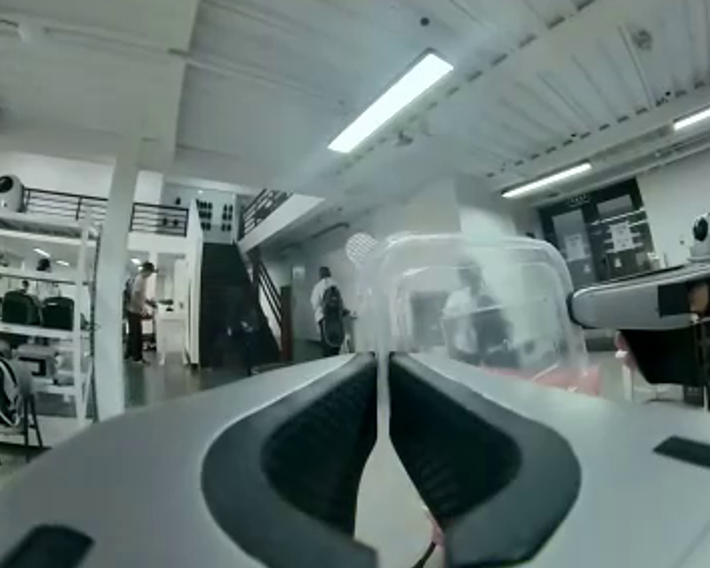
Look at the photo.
How far does the spot at column 183, row 328 lie from the point of view of this shot?
(A) 513 cm
(B) 1023 cm
(A)
How far does the spot at column 207, row 5 lie from the point of view of this shot?
(A) 58 cm
(B) 118 cm
(B)
How far does the spot at column 434, row 75 lie from the point of view of this shot?
(A) 139 cm
(B) 89 cm
(A)
How far does the spot at column 576, row 169 lie from the point of view of this shot?
(A) 1225 cm
(B) 278 cm
(C) 584 cm
(B)
